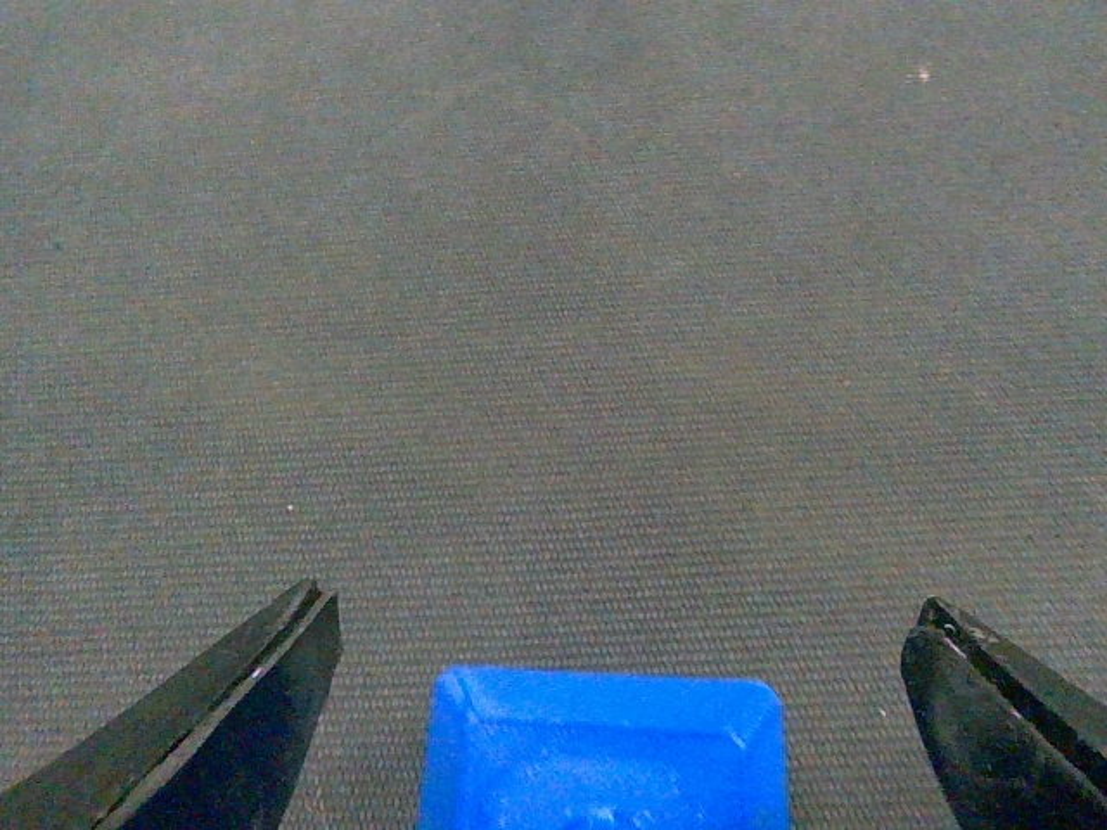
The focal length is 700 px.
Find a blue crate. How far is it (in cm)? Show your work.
Location: (531, 751)
Endpoints: (428, 748), (784, 748)
Apparent size = 784 - 428 = 356 px
Real size ≈ 4.5 cm
Depth = focal length · real size / apparent size = 700 · 4.5 / 356 = 8.8 cm
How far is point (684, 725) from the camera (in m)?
0.09
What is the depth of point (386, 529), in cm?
16.7
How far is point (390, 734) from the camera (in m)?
0.15
